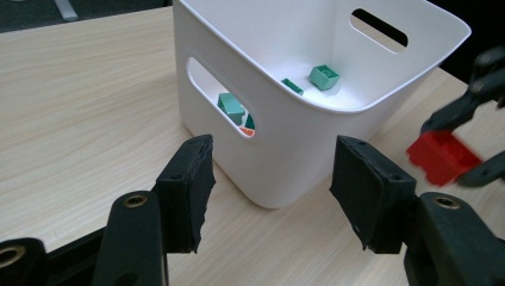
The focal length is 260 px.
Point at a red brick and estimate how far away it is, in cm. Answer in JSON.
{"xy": [442, 156], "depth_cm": 16.3}
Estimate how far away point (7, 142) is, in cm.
24.5
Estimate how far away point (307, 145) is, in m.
0.16
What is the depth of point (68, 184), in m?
0.23
